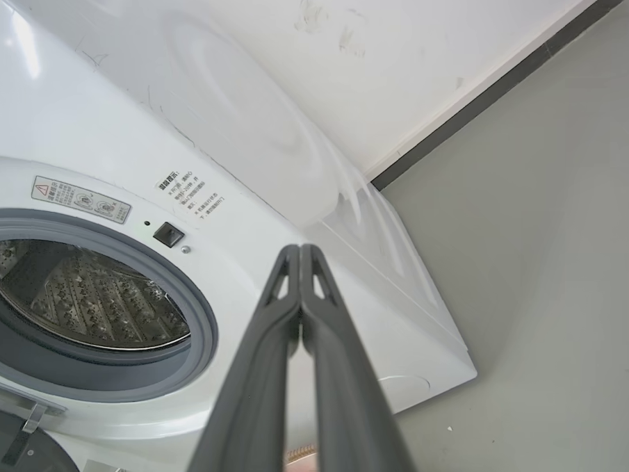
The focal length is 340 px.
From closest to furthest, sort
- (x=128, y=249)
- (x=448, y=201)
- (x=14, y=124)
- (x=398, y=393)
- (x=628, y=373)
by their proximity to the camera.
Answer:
(x=14, y=124) → (x=128, y=249) → (x=628, y=373) → (x=398, y=393) → (x=448, y=201)

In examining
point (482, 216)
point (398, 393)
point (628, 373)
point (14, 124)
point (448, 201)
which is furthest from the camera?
point (448, 201)

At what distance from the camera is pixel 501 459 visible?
0.446 metres

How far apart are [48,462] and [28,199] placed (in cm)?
42.7

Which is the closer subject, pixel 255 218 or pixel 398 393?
pixel 255 218

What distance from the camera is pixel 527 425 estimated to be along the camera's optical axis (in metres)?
0.449

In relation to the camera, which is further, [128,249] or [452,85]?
[452,85]

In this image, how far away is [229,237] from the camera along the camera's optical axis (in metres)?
0.311

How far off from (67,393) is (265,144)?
46.6 centimetres

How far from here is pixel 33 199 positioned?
0.957 ft

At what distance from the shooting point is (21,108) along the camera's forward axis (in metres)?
0.230

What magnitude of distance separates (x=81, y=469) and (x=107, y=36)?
2.127 ft

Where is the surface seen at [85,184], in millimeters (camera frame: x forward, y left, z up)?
(288, 201, 45)

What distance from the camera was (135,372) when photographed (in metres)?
0.521

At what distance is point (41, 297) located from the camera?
60.5 cm

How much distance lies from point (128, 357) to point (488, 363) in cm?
57.7

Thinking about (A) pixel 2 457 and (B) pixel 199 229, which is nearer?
(B) pixel 199 229

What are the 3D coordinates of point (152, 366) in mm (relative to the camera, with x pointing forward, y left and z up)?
(526, 255, -207)

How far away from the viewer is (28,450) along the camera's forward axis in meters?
0.454

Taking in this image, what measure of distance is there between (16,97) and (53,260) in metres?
0.575

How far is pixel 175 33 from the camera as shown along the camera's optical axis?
1.303 ft

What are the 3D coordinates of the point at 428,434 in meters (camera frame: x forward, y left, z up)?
(0.525, -0.174, -0.303)

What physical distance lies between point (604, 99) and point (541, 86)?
0.527 ft
